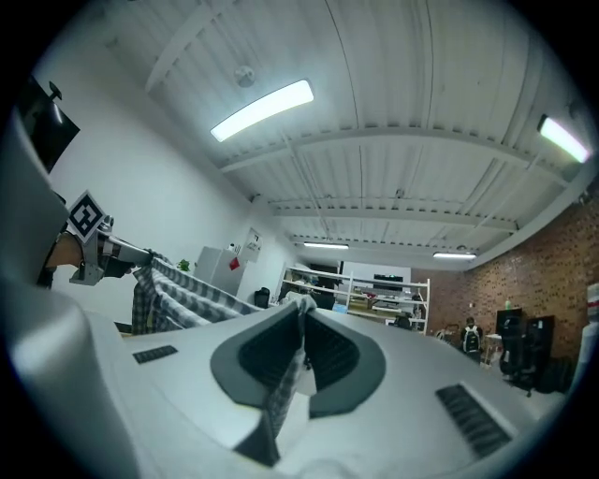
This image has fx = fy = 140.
range delta point x=265, y=187 minus point x=204, y=205 (feet) ... 2
sensor-to-point x=260, y=136 distance (feet) ... 5
larger camera distance point x=401, y=319 or point x=258, y=260 ... point x=258, y=260
farther from viewpoint point x=404, y=218 vs point x=284, y=238 ... point x=284, y=238
